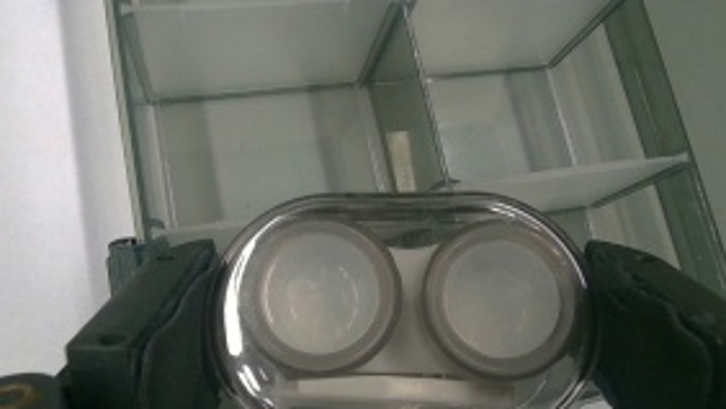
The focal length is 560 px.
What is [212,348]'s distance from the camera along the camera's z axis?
7.5 cm

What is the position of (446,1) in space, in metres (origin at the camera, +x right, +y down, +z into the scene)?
(0.020, -0.049, 0.138)

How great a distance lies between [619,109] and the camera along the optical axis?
0.18 meters

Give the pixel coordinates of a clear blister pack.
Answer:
(402, 309)

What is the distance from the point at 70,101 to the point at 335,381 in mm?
120

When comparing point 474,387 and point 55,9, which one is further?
point 55,9

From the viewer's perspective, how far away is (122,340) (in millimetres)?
61

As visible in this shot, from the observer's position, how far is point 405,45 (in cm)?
13.3

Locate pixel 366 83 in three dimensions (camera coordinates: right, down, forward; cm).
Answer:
(0.1, -3.5, 16.6)

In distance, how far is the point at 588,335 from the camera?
79mm

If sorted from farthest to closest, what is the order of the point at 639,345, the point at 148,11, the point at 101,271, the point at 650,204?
the point at 650,204 > the point at 101,271 > the point at 148,11 > the point at 639,345

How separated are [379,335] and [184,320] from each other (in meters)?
0.03

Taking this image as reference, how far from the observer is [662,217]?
0.536 feet

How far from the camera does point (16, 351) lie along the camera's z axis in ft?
0.43

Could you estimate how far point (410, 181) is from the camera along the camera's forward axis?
0.15 meters

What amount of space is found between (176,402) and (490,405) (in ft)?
0.13

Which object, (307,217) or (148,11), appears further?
(148,11)

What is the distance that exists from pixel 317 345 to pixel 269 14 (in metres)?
0.08
